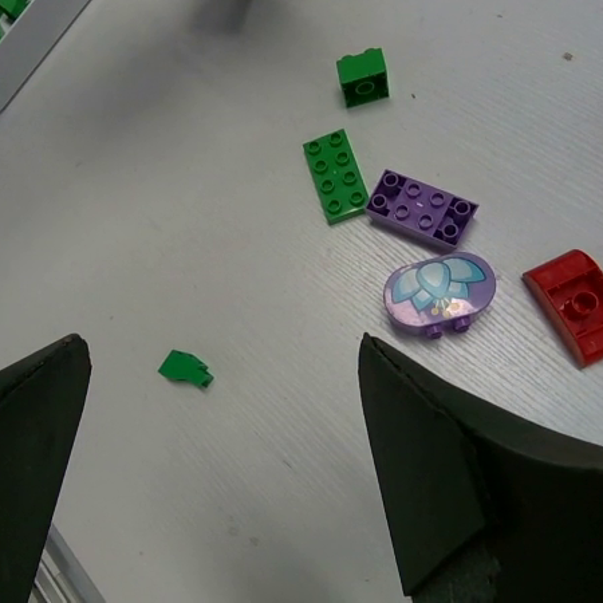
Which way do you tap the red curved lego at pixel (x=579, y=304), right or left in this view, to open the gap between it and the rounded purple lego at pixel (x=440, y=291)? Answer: right
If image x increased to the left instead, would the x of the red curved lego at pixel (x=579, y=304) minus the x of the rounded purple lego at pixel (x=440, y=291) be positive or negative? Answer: negative
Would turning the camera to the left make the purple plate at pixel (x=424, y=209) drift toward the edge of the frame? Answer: yes
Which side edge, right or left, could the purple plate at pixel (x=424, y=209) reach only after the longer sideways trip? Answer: left
